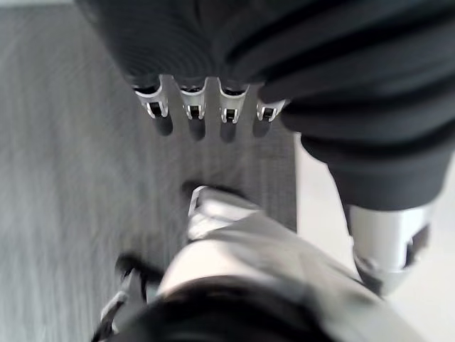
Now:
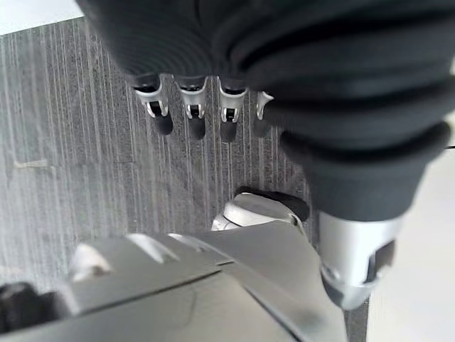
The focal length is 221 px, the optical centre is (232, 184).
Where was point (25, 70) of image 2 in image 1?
out of view
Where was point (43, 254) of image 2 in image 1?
out of view
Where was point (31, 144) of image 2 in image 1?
out of view
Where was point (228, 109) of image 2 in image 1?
on the gripper
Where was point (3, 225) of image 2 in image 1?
out of view
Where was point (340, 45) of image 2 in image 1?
on the gripper
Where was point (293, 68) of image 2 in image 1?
on the gripper
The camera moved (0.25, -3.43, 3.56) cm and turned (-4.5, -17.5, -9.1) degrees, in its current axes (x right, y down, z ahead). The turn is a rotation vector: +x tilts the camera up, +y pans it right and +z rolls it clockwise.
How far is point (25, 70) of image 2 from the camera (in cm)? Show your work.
Match in image 1: out of view, so can't triangulate
Estimated depth ≈ 58.8 cm
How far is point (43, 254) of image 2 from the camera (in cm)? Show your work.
Match in image 1: out of view, so can't triangulate
Estimated depth ≈ 66.0 cm
